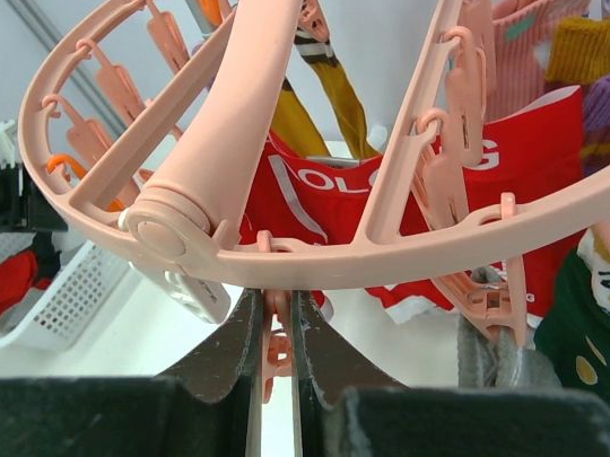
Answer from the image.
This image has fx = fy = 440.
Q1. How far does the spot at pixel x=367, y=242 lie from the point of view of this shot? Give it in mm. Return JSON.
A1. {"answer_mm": 122}

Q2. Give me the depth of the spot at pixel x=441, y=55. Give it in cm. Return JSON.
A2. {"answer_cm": 17}

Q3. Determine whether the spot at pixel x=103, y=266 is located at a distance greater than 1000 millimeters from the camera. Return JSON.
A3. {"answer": false}

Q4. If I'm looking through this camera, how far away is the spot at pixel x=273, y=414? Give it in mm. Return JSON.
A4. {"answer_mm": 452}

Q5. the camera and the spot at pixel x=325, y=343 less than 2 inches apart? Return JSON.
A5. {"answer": false}

